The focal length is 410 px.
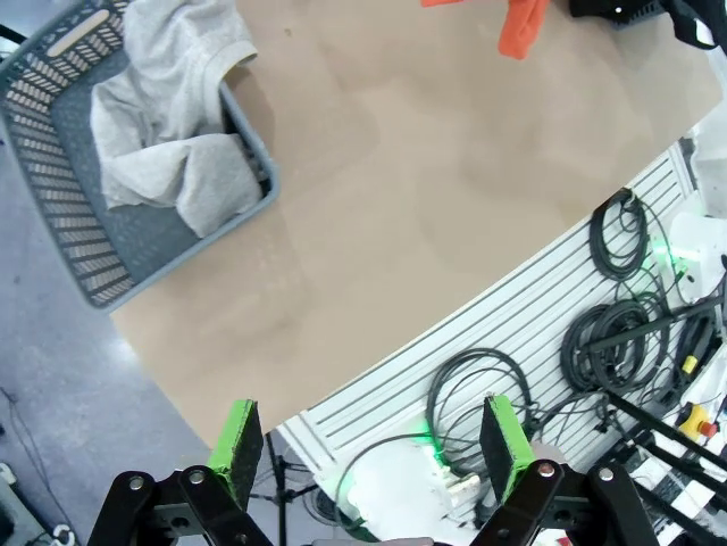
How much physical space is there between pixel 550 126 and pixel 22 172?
2.106 ft

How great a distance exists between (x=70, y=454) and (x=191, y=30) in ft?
5.590

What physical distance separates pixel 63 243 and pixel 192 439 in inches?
49.32

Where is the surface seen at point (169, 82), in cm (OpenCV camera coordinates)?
(-19.2, -19.3, 35.0)

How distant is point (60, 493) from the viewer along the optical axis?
1.268m

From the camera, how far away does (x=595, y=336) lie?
2.271 ft

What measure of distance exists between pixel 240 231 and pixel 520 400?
57.8 centimetres

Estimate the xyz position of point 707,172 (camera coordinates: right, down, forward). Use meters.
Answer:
(1.691, -0.504, 1.451)

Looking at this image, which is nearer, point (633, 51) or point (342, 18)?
point (342, 18)

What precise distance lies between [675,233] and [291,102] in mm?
818

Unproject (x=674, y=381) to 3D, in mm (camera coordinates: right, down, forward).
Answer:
(756, 257, 767)

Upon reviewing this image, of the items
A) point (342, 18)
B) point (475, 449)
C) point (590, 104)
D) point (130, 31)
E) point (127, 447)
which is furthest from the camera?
point (127, 447)

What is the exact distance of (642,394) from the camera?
2.496 ft

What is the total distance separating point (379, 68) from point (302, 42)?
0.100 m

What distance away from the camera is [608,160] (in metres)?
0.533

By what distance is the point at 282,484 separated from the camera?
1.072m

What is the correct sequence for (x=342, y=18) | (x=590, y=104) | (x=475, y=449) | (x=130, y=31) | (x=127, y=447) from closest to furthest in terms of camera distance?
(x=130, y=31) → (x=342, y=18) → (x=590, y=104) → (x=475, y=449) → (x=127, y=447)

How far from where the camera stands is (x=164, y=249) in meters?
0.441

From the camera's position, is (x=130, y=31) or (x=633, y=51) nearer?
(x=130, y=31)

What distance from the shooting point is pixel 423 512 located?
52.5 centimetres

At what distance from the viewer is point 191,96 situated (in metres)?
0.333

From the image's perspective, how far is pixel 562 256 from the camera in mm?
694
